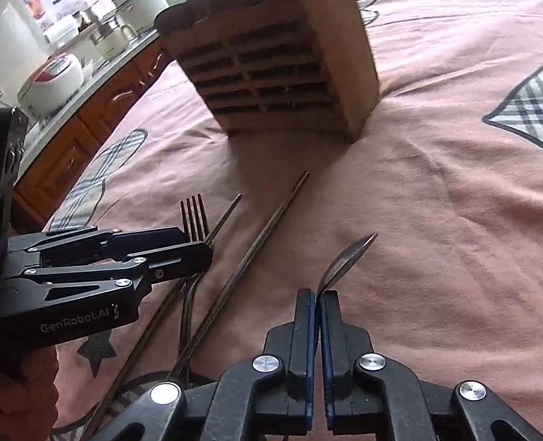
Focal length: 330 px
The z-distance from the camera to the point at (420, 376) is 4.3 inches.
The camera depth at the point at (109, 168) is 16.2 inches.
A straight line from the point at (406, 291) to the point at (109, 168) would be 16.2 inches long.
The depth of the point at (220, 249) is 8.3 inches.
